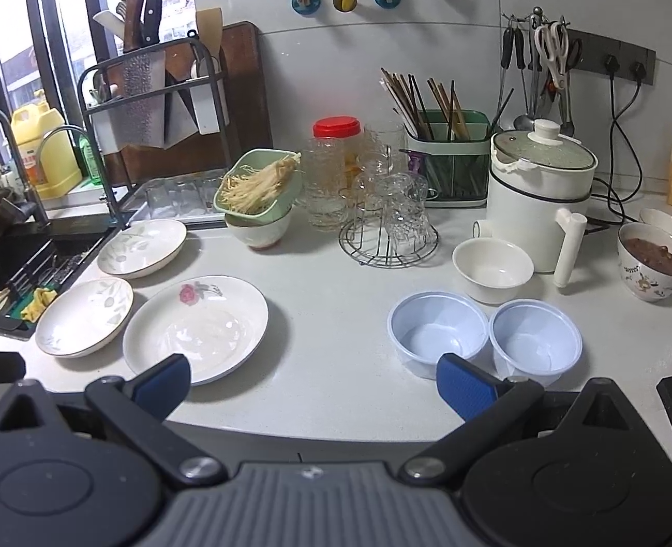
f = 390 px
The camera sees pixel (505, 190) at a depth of five hundred four millimetres.
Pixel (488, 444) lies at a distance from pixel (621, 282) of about six hundred nineteen millimetres.
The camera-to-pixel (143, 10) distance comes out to four hundred seventy-one millimetres.
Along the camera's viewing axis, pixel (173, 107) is five hundred ninety-eight millimetres out.
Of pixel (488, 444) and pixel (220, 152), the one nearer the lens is pixel (488, 444).
